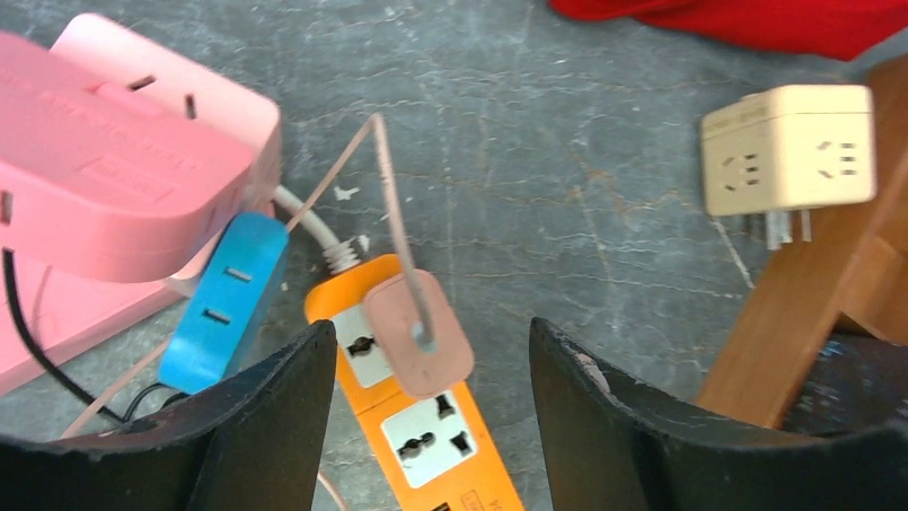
Which way would a fan aimed from the pink plug at <413, 329> at the blue adapter at <222, 299> push the air, right or left as seen by the camera? Left.
To carry the pink plug at <413, 329> over to the blue adapter at <222, 299>, should the arm head toward the left side of the frame? Yes.
